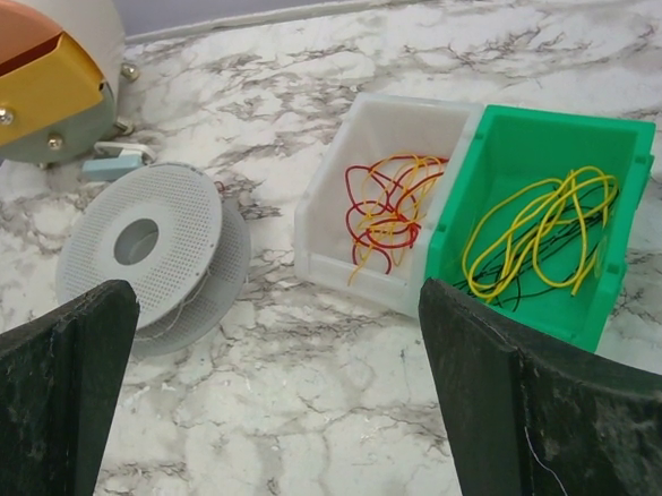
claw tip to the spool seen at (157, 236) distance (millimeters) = 399
